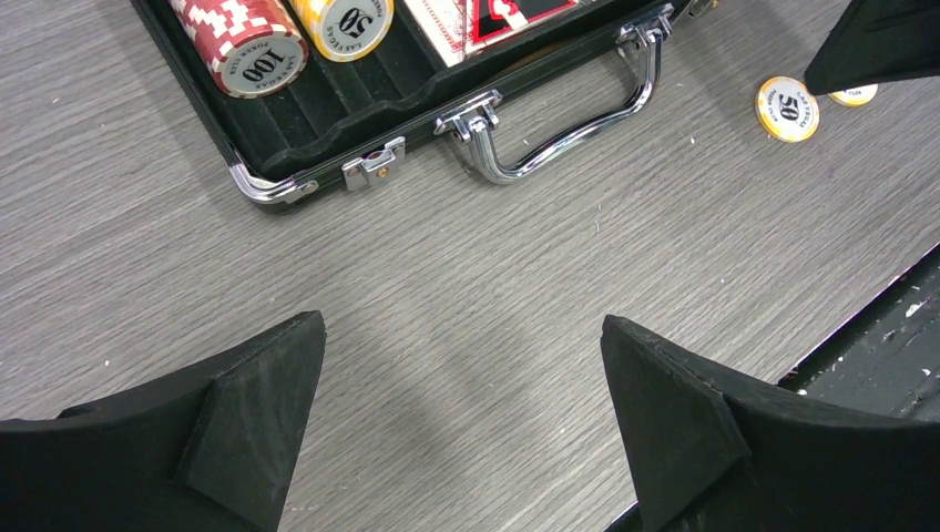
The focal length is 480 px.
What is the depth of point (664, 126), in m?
0.259
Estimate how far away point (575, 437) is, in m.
0.219
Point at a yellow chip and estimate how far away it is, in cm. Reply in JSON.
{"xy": [785, 104], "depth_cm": 27.3}
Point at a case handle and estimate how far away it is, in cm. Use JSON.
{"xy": [471, 121], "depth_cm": 20.4}
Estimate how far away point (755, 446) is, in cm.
6.9
